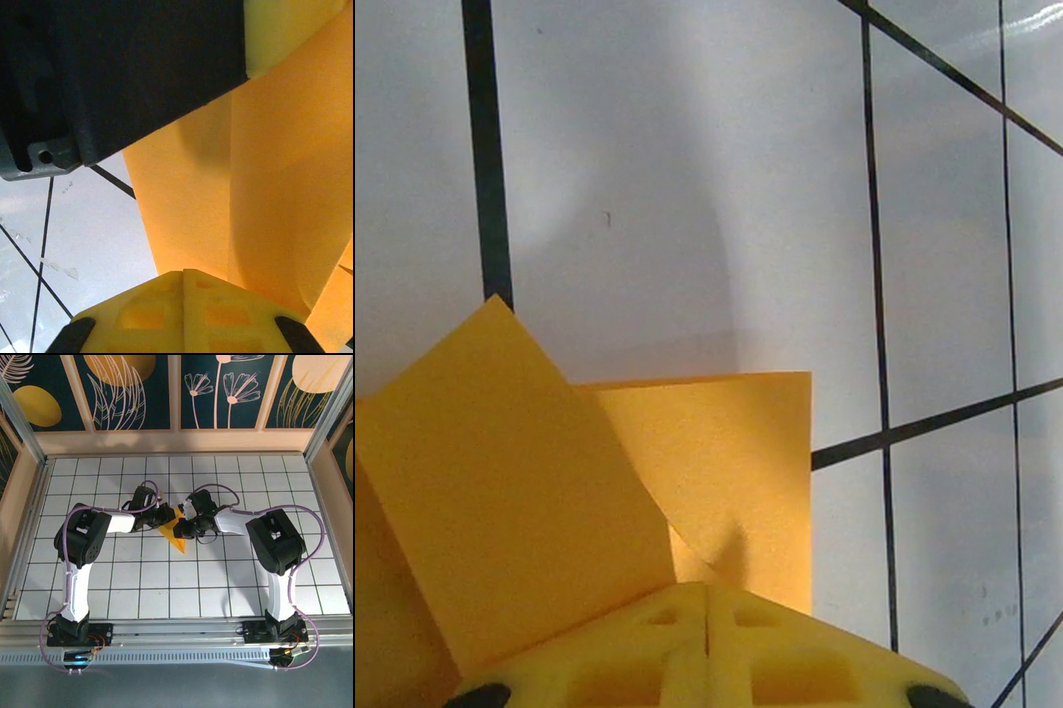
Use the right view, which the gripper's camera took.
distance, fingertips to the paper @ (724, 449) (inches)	1
